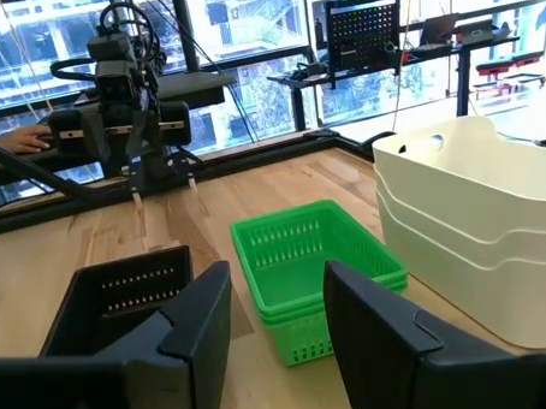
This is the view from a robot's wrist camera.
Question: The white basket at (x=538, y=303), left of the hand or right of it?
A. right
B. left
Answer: A

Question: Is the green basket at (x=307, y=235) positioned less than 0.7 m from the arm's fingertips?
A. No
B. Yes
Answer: B

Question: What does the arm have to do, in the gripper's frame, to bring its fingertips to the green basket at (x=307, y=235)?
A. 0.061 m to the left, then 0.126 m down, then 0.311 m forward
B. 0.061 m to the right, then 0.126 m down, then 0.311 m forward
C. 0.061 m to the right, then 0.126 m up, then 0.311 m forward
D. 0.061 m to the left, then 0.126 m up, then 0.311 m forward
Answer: B

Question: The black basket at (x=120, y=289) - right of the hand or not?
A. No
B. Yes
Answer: A

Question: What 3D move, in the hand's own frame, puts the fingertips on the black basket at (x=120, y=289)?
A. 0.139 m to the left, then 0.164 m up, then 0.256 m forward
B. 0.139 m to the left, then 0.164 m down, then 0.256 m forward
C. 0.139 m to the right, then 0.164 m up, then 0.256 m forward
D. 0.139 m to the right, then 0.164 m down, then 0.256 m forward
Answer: B

